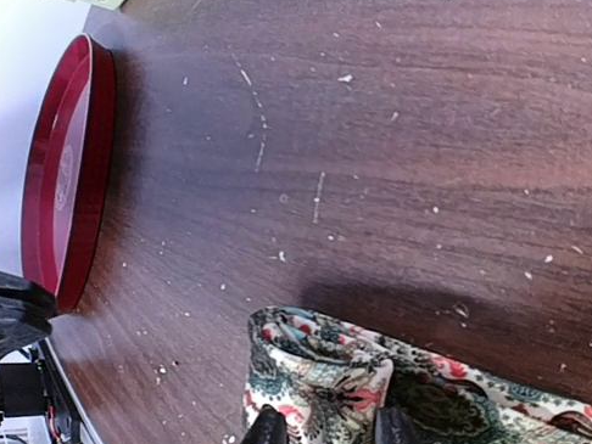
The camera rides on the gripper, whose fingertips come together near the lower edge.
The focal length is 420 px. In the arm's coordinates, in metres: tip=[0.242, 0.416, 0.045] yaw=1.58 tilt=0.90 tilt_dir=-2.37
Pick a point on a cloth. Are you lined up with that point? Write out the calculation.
Cloth: pixel (506, 439)
Where the gripper would land if lowered straight down: (330, 427)
Gap right in the image ~ 0.037 m
Gap up in the image ~ -0.005 m
Image right, in the arm's axes = (cos(yaw), sin(yaw)) = (cos(1.58), sin(1.58)) = (-0.009, 1.000)
Image up, in the arm's axes = (-sin(yaw), cos(yaw)) = (-1.000, -0.009)
Move = gap right * image right + gap up * image up = 0.037 * (-0.009, 1.000) + (-0.005) * (-1.000, -0.009) = (0.005, 0.037) m
New position = tip + move = (0.242, 0.416) + (0.005, 0.037) = (0.247, 0.453) m
Distance to move = sqrt(0.005**2 + 0.037**2) = 0.037 m
Lined up (within 0.02 m)? 0.037 >= 0.02, so no
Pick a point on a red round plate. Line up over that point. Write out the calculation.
Red round plate: pixel (67, 168)
Where the gripper would land if lowered straight down: (330, 427)
Gap right in the image ~ -0.403 m
Gap up in the image ~ 0.159 m
Image right, in the arm's axes = (cos(yaw), sin(yaw)) = (cos(1.58), sin(1.58)) = (-0.009, 1.000)
Image up, in the arm's axes = (-sin(yaw), cos(yaw)) = (-1.000, -0.009)
Move = gap right * image right + gap up * image up = -0.403 * (-0.009, 1.000) + 0.159 * (-1.000, -0.009) = (-0.155, -0.404) m
New position = tip + move = (0.242, 0.416) + (-0.155, -0.404) = (0.087, 0.012) m
Distance to move = sqrt((-0.155)**2 + (-0.404)**2) = 0.433 m
Lined up already (within 0.02 m)? 0.433 >= 0.02, so no
